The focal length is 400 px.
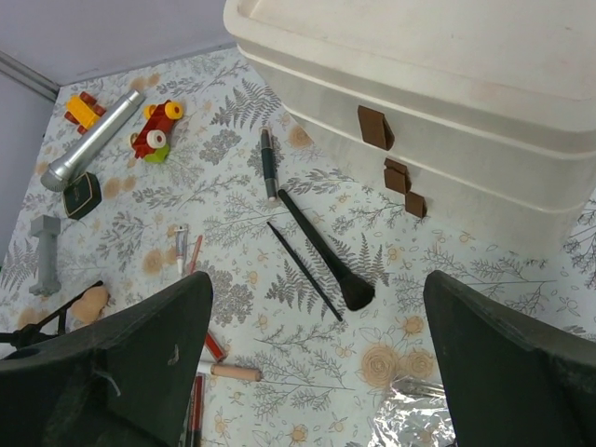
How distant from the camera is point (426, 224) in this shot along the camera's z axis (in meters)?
0.443

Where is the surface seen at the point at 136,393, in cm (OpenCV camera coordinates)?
(-3.6, 3.8, 9.0)

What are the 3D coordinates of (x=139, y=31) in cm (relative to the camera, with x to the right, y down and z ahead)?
(-26.8, -32.6, 69.7)

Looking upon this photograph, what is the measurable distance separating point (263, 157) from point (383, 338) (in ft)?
0.941

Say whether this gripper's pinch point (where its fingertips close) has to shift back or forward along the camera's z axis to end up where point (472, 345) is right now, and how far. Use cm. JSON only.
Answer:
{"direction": "back", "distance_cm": 5.0}

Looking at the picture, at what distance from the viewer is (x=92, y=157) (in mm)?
741

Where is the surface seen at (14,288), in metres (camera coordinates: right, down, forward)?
(-0.504, 0.116, 0.738)

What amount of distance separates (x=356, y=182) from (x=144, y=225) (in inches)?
13.56

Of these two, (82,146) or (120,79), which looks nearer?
(82,146)

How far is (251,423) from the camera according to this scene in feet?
1.523

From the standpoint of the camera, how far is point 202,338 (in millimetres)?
139

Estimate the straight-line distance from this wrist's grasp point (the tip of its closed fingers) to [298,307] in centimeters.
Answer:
34.2

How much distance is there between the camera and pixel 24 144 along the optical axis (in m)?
0.867

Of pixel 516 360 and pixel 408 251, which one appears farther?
pixel 408 251

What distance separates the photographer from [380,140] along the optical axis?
280mm

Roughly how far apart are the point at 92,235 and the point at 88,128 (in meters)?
0.203

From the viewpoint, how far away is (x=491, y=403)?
88 millimetres

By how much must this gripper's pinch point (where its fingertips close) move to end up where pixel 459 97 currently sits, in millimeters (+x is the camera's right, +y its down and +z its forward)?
(76, -85, 53)

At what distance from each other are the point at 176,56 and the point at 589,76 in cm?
69.8

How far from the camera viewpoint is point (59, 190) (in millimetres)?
733

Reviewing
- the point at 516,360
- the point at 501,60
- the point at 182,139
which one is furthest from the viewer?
the point at 182,139

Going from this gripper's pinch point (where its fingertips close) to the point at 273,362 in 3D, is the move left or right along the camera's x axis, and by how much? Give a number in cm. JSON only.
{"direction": "left", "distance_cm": 3.6}

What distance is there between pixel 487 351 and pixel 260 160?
510mm

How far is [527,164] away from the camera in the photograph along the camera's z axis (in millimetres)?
217

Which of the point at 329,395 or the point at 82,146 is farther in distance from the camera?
the point at 82,146

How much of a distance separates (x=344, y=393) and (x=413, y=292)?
0.131 metres

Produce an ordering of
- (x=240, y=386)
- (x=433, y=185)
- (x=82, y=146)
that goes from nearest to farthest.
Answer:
(x=433, y=185)
(x=240, y=386)
(x=82, y=146)
